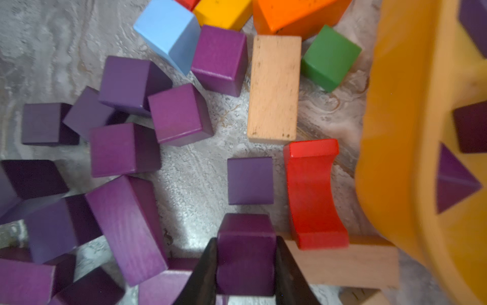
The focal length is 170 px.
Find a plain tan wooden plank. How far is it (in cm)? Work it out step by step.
Pixel: (276, 57)
Opposite edges: (250, 88), (298, 90)
Size in pixels = sqrt((298 - 250)^2 + (90 - 88)^2) = 48 px
True size: about 2.8 cm
Distance from the camera = focal length * true size / size in pixels = 170 * 2.8 / 48 = 9.9 cm
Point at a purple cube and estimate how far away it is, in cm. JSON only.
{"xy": [178, 106], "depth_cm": 10.5}
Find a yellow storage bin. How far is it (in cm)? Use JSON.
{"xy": [428, 74], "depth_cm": 6.2}
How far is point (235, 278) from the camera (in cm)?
8.2
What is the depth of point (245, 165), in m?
0.114
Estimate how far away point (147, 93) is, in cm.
10.9
